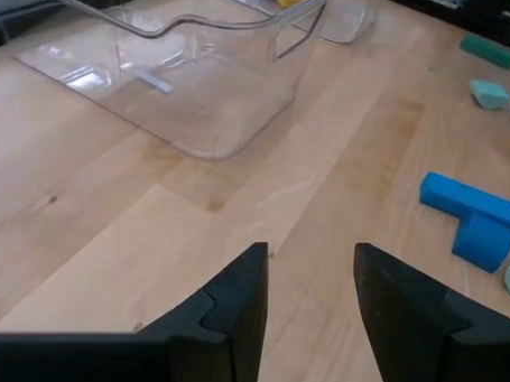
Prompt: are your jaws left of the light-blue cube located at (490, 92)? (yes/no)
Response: yes

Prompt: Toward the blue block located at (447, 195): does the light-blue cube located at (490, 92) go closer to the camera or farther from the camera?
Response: closer

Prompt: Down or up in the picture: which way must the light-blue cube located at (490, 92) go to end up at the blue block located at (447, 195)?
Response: down

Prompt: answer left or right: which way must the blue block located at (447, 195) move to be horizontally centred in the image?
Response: left

